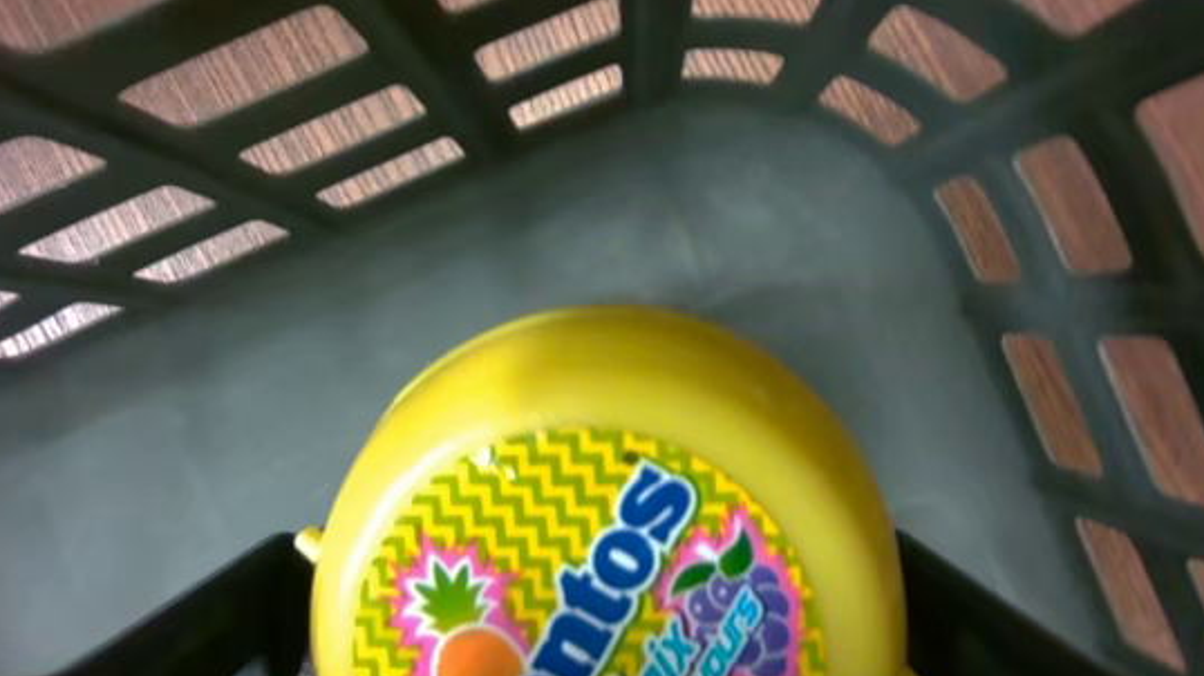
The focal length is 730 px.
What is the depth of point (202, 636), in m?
0.07
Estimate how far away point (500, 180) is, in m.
0.15
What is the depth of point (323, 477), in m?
0.16
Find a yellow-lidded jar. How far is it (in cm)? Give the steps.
Position in the image: (607, 545)
Edges: (334, 511), (885, 511)
Apparent size = 885 − 334 = 551 px
Real size ≈ 4.9 cm
Distance = focal length × real size ÷ apparent size = 730 × 4.9 ÷ 551 = 6.5 cm
